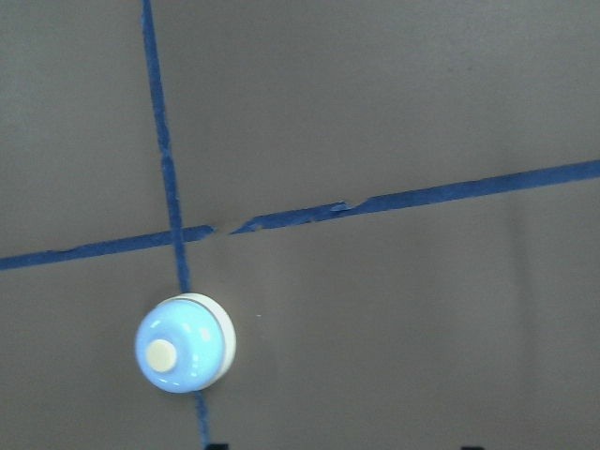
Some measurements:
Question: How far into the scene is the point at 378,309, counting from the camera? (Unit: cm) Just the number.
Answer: 28

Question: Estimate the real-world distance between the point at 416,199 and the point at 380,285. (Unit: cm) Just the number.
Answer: 6

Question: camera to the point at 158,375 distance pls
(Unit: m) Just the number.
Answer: 0.27

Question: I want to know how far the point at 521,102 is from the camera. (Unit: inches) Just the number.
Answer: 10

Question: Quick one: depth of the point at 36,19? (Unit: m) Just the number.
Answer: 0.35

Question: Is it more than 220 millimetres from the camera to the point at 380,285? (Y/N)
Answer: Y

